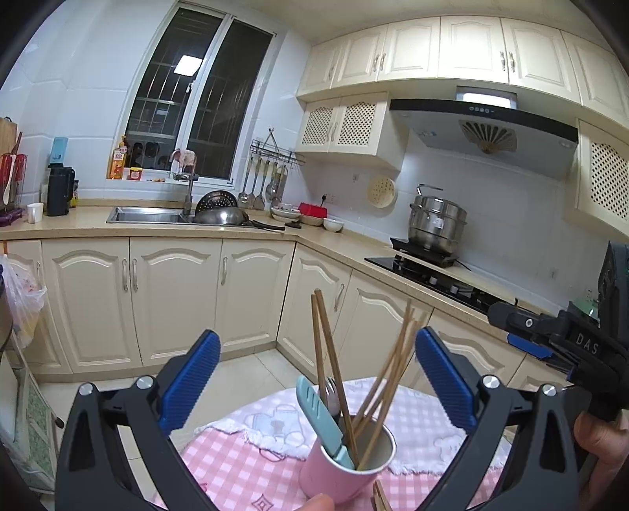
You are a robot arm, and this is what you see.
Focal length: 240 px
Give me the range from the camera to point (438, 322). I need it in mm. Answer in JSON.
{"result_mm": 788}
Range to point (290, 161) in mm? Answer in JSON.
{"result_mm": 1757}
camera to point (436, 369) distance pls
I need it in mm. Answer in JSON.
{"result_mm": 87}
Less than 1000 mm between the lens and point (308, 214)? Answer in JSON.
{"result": false}
